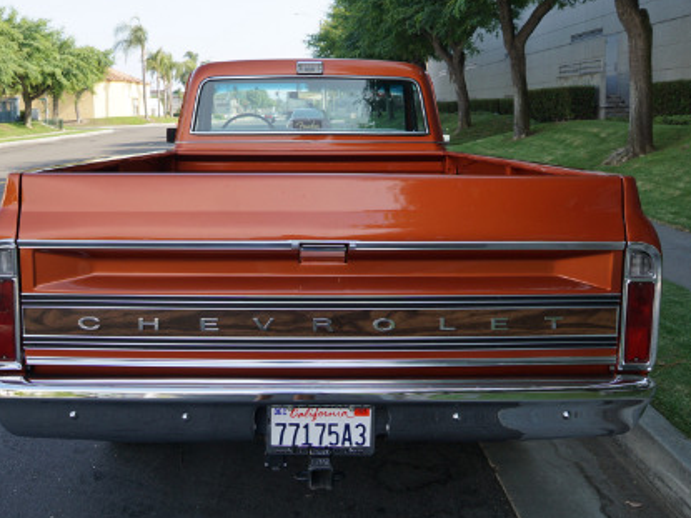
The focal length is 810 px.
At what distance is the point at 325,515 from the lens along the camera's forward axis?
349 cm

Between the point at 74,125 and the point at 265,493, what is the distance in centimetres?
7410

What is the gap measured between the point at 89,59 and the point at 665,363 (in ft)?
208

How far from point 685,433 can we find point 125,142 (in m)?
37.1

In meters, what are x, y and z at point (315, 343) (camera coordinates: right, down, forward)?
(-0.11, 0.30, 2.80)

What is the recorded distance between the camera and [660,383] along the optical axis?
15.2 ft

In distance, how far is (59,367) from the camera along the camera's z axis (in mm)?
2804

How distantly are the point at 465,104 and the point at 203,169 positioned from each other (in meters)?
27.7

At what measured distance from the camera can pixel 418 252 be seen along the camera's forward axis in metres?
2.79

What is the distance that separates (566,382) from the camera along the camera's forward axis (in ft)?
9.51

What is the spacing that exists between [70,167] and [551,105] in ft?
88.0

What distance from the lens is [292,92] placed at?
5852 millimetres

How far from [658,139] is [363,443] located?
1501 cm

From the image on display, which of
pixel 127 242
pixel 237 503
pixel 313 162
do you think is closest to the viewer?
pixel 127 242

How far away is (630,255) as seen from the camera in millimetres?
2866

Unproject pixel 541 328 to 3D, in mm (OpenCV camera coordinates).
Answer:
(687, 246, 2856)

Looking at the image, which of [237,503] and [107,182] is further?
[237,503]

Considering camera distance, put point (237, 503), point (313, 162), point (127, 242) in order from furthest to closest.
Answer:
point (313, 162) > point (237, 503) > point (127, 242)

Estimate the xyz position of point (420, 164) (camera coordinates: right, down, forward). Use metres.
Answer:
(0.50, -0.64, 5.48)

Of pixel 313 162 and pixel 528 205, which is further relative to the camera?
pixel 313 162

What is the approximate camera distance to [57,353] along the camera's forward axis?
9.14 ft

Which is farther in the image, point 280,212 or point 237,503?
point 237,503

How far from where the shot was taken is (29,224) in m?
2.74
